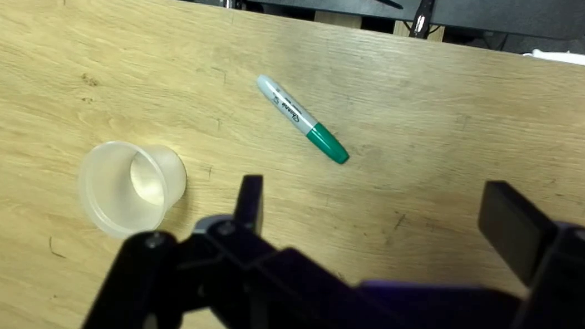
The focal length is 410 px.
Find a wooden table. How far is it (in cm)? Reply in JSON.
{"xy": [485, 120], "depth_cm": 42.9}
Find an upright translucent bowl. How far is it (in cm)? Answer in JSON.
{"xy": [115, 193], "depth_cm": 52.1}
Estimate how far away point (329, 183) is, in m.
0.483
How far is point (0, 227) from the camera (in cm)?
62.3
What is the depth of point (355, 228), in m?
0.484
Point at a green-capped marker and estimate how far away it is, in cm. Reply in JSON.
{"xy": [301, 119], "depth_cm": 46.6}
